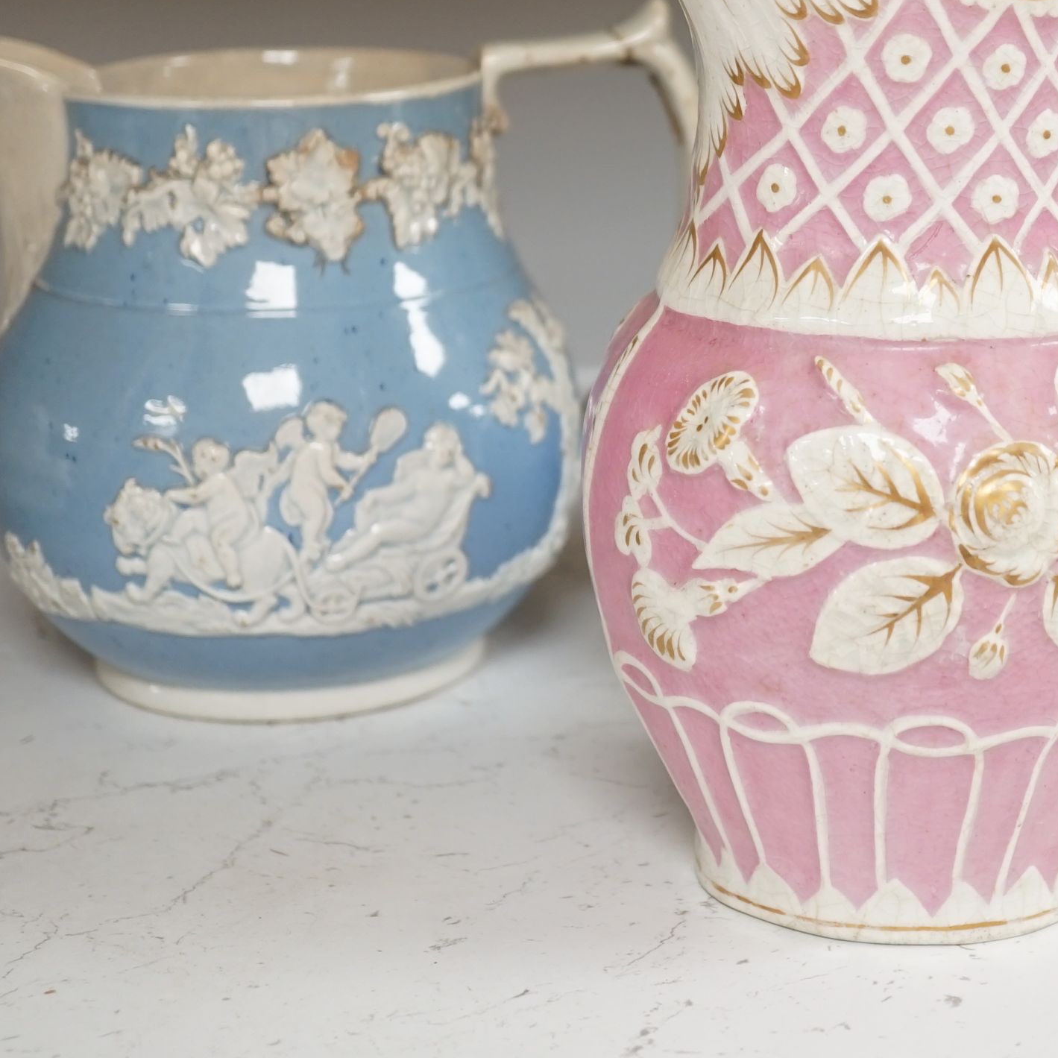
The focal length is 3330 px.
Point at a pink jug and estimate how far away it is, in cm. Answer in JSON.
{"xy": [925, 399], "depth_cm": 59.5}
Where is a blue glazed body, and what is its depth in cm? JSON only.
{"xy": [276, 399], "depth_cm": 68.8}
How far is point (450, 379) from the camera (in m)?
0.707
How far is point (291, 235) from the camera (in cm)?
69.9
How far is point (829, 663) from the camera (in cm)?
59.7
